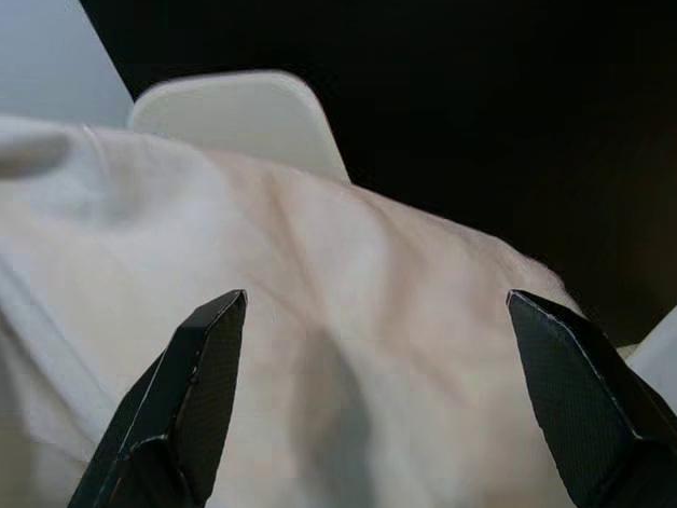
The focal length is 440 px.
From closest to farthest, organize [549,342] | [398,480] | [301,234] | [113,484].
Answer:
1. [113,484]
2. [549,342]
3. [398,480]
4. [301,234]

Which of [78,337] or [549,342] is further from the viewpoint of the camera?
[78,337]

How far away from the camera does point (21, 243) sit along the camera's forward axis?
143 mm

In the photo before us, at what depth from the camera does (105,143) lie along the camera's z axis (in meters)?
0.15

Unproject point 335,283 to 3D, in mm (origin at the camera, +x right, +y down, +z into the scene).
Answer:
(-1, 10, 162)

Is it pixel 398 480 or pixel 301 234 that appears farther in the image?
pixel 301 234

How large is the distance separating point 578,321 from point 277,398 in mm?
85

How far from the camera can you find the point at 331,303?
157 mm

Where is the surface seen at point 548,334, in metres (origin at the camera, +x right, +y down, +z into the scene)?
(0.044, 0.017, 0.092)

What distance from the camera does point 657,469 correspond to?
0.221ft

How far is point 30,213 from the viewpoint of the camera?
0.15 metres

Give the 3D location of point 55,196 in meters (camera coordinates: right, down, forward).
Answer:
(-0.094, -0.019, 0.148)

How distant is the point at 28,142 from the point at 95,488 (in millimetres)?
124

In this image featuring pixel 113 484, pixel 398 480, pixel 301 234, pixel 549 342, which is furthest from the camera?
pixel 301 234

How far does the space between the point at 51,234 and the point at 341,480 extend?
12.0cm

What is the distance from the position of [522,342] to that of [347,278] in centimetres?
7.2

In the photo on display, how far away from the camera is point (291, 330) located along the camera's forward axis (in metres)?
0.15

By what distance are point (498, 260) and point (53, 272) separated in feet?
0.59

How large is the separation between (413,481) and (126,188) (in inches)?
5.18

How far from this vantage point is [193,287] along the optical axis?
0.15 m

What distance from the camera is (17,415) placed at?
14.3 cm

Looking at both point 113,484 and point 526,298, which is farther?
point 526,298

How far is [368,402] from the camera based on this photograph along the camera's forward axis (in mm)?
139
